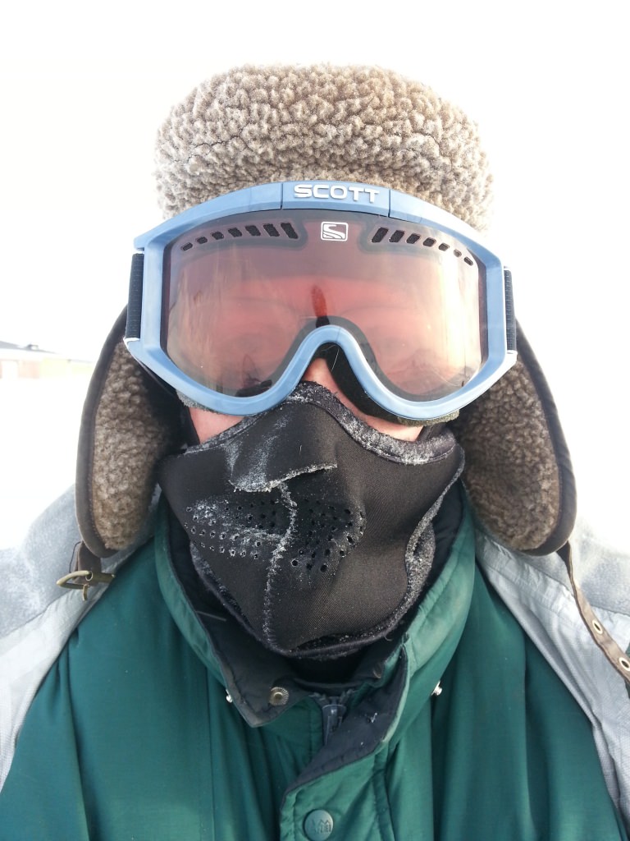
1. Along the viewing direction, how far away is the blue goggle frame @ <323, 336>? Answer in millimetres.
around 380 millimetres
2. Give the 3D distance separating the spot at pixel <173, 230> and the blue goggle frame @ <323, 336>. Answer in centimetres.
around 9.3 centimetres
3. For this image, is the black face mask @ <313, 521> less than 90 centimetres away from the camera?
yes
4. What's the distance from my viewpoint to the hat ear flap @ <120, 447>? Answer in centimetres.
around 43.0 centimetres
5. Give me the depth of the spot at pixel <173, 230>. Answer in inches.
around 15.8 inches
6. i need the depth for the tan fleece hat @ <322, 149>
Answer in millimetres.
around 383 millimetres
